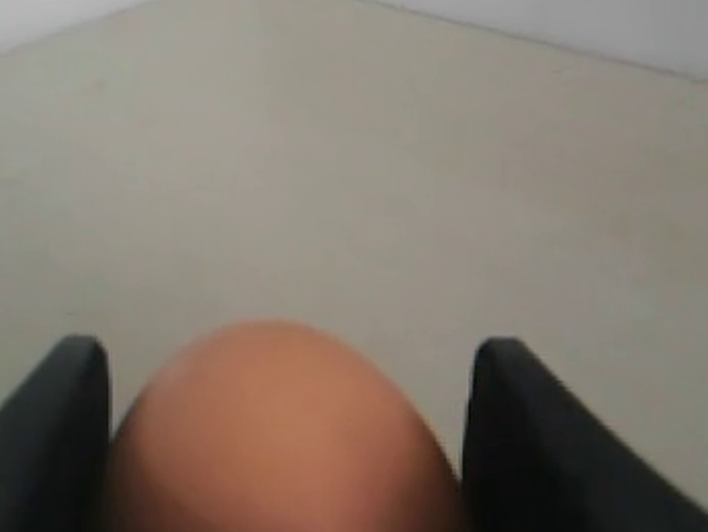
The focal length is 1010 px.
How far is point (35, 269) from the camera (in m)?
0.35
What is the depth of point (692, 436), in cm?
21.6
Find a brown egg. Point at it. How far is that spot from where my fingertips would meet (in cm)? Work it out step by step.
Where the fingertips would meet: at (295, 410), depth: about 12.0 cm
Brown egg: at (287, 526), depth: about 9.0 cm
Forward = object depth - fingertip depth = 9.0 - 12.0 = -3.0 cm
Right of the fingertips: about -0.1 cm
Down from the fingertips: about 0.2 cm
Distance = sqrt(forward^2 + right^2 + down^2) = sqrt((-3.0)^2 + (-0.1)^2 + 0.2^2) = 3.0 cm
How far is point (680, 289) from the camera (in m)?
0.26
